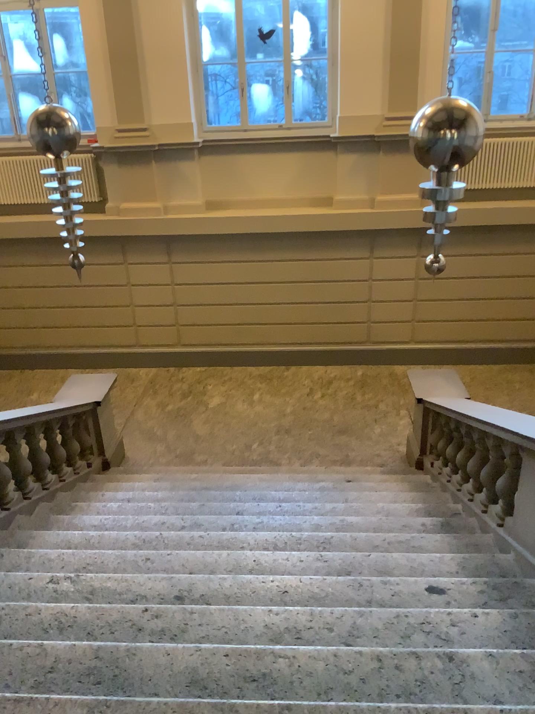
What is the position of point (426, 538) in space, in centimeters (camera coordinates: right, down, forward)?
(98, 116, 362)

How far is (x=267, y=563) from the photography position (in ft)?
10.5

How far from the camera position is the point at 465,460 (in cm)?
427

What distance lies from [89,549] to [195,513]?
35.6 inches

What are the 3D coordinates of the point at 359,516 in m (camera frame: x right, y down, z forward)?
(0.65, 1.16, 4.11)

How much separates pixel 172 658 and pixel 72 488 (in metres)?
2.92

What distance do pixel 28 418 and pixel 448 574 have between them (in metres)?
3.06

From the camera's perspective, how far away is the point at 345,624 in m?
2.48

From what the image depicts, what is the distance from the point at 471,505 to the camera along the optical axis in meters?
4.23

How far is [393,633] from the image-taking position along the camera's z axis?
2.42m

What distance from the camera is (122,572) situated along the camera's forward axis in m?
3.13

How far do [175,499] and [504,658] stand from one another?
9.41ft

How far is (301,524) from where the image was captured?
12.9ft

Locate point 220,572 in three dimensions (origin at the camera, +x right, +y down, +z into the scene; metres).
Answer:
(-0.24, 1.16, 3.08)

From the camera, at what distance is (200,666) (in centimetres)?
221

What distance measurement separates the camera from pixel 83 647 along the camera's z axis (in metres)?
2.33
